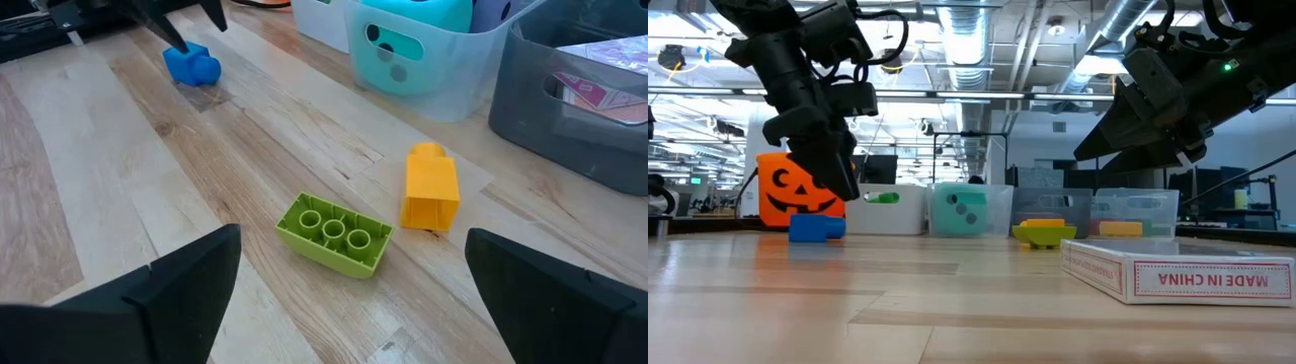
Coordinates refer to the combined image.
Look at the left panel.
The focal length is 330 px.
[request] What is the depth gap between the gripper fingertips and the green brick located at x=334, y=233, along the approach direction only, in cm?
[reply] 8.1
